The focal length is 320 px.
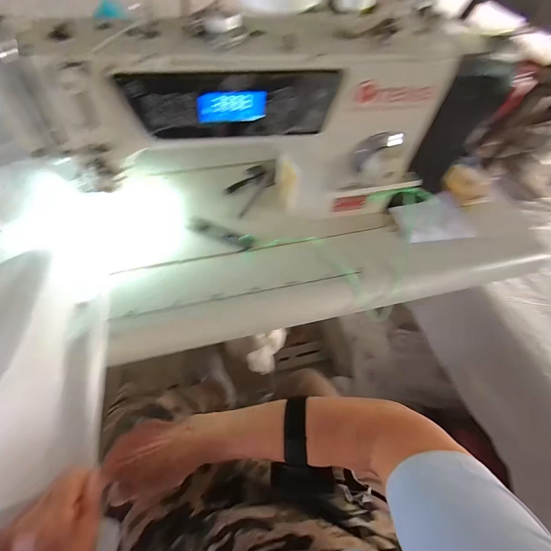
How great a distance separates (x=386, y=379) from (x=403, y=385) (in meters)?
0.110

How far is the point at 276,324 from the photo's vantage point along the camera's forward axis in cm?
42.4

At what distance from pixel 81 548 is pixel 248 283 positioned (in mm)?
310

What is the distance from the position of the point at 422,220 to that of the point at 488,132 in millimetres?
1387

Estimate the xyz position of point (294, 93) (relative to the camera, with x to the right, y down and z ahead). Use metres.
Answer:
(0.018, -0.173, 0.317)

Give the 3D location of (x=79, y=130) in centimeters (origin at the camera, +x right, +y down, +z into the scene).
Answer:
(-18.4, -13.5, 30.3)

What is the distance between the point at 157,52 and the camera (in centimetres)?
27.8

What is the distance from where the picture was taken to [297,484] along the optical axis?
45.3 centimetres

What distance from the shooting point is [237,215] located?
467mm

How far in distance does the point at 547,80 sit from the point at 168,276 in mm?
1657

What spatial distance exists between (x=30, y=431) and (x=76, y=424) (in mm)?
39

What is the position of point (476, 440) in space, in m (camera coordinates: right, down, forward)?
(0.508, 0.418, 0.807)

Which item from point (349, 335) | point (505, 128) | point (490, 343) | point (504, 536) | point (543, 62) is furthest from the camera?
point (505, 128)

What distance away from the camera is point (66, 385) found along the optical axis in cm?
32.0

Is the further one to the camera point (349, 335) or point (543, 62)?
point (543, 62)

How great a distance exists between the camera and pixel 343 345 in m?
0.979

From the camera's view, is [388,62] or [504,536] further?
[388,62]

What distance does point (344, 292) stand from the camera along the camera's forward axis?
1.407 ft

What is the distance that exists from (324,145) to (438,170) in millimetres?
205

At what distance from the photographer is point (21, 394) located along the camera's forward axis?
11.01 inches

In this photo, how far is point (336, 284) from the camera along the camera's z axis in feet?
1.408

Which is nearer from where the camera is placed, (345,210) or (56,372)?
(56,372)

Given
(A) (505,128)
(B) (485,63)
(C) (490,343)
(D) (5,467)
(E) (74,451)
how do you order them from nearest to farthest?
(D) (5,467) → (E) (74,451) → (B) (485,63) → (C) (490,343) → (A) (505,128)
